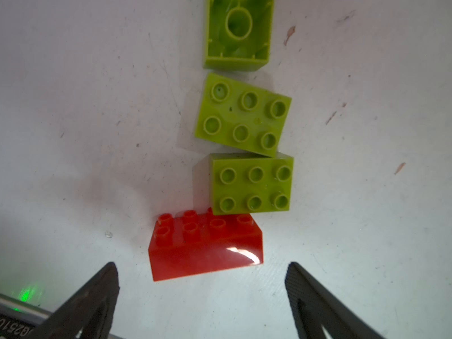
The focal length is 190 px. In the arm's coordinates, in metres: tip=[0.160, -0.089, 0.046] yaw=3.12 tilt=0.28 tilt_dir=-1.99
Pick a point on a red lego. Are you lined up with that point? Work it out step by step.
Red lego: at (205, 243)
Where the gripper would land: (198, 261)
Gap right in the picture ≈ 0.004 m
Gap up in the picture ≈ 0.010 m
Picture right, in the arm's axes = (cos(yaw), sin(yaw)) = (cos(3.12), sin(3.12)) = (-1.000, 0.022)
Picture up, in the arm's axes = (-sin(yaw), cos(yaw)) = (-0.022, -1.000)
Move = gap right · picture right + gap up · picture up = 0.004 · (-1.000, 0.022) + 0.010 · (-0.022, -1.000) = (-0.004, -0.010) m
Goal = tip + move = (0.160, -0.089) + (-0.004, -0.010) = (0.156, -0.099) m
Length of the move = √((-0.004)² + (-0.010)²) = 0.011 m
Lined up (within 0.02 m)? 0.011 < 0.02, so yes
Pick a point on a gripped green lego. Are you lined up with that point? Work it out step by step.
Gripped green lego: at (239, 21)
Where the gripper would land: (198, 261)
Gap right in the picture ≈ 0.022 m
Gap up in the picture ≈ 0.114 m
Picture right, in the arm's axes = (cos(yaw), sin(yaw)) = (cos(3.12), sin(3.12)) = (-1.000, 0.022)
Picture up, in the arm's axes = (-sin(yaw), cos(yaw)) = (-0.022, -1.000)
Move = gap right · picture right + gap up · picture up = 0.022 · (-1.000, 0.022) + 0.114 · (-0.022, -1.000) = (-0.025, -0.114) m
Goal = tip + move = (0.160, -0.089) + (-0.025, -0.114) = (0.135, -0.203) m
Length of the move = √((-0.025)² + (-0.114)²) = 0.117 m
Lined up (within 0.02 m)? 0.117 ≥ 0.02, so no
